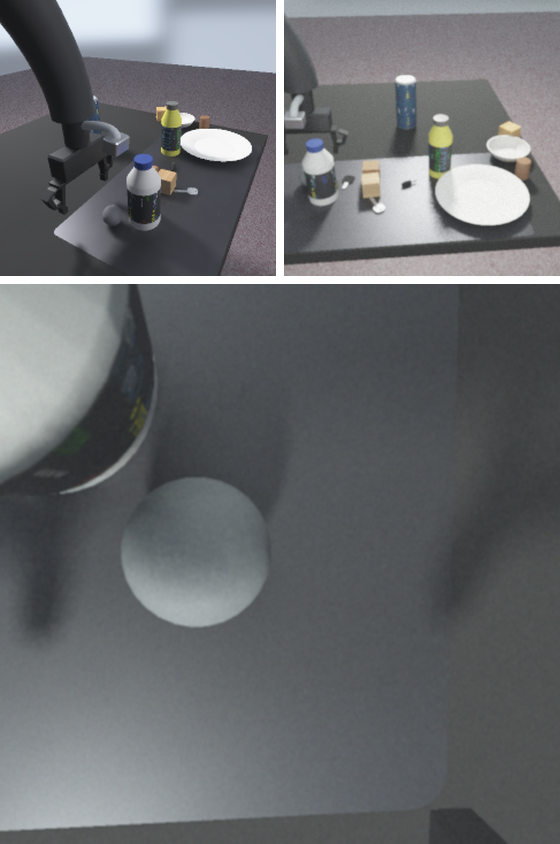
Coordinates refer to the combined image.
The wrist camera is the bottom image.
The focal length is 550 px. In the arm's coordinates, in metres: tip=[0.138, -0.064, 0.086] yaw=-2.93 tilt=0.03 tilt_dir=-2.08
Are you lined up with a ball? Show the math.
Ball: at (196, 551)
Where the gripper would land: (195, 754)
Offset right in the image ≈ 0.000 m
Offset up in the image ≈ 0.062 m
Image right, in the arm's axes = (cos(yaw), sin(yaw)) = (cos(-2.93), sin(-2.93)) = (-0.978, -0.210)
Image up, in the arm's axes = (-sin(yaw), cos(yaw)) = (0.210, -0.978)
Move = offset right × image right + offset up × image up = 0.000 × (-0.978, -0.210) + 0.062 × (0.210, -0.978) = (0.013, -0.061) m
New position = tip + move = (0.138, -0.064) + (0.013, -0.061) = (0.151, -0.125) m
Length of the move = √(0.013² + (-0.061)²) = 0.062 m
Lined up (within 0.02 m)? 0.062 ≥ 0.02, so no
